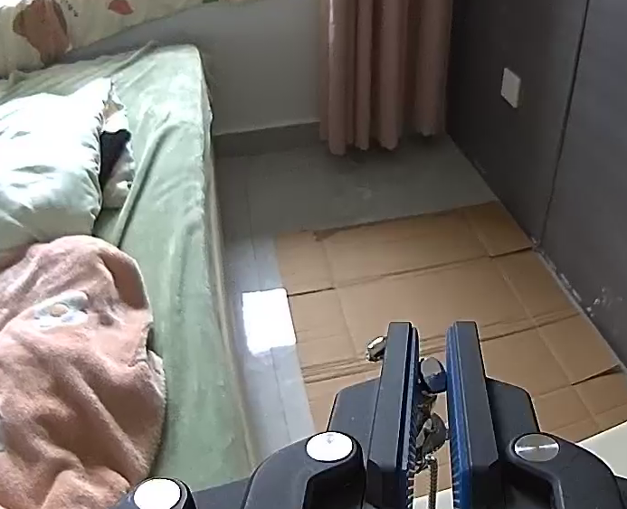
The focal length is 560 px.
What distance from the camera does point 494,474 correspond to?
7.9 centimetres

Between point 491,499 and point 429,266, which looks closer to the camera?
point 491,499

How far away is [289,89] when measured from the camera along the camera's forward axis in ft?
5.79

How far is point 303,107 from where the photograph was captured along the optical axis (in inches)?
71.43

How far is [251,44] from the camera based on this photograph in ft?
5.37

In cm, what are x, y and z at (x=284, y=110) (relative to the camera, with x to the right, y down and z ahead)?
(-10.4, -47.2, 181.0)

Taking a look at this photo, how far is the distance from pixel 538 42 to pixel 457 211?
21.78 inches

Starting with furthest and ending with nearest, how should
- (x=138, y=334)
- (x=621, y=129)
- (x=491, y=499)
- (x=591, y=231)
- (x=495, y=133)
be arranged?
(x=495, y=133)
(x=591, y=231)
(x=621, y=129)
(x=138, y=334)
(x=491, y=499)

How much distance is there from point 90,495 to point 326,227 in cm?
116.0

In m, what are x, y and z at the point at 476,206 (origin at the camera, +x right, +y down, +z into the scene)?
(0.477, -0.139, 1.585)

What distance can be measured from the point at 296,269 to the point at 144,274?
682 mm

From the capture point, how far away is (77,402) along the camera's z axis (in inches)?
21.27

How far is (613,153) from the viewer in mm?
1007

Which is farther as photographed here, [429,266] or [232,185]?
[232,185]

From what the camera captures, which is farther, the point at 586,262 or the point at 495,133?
the point at 495,133

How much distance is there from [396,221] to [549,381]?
0.65 m

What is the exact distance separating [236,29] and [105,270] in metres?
1.13

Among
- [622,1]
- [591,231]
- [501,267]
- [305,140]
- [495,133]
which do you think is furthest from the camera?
[305,140]

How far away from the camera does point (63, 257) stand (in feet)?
2.36

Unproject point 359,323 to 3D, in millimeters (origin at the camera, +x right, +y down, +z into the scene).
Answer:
(105, 160, 1289)

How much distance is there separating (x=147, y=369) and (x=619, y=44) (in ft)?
3.25

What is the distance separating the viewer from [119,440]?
1.766ft

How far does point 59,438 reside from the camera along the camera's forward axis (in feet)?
1.69
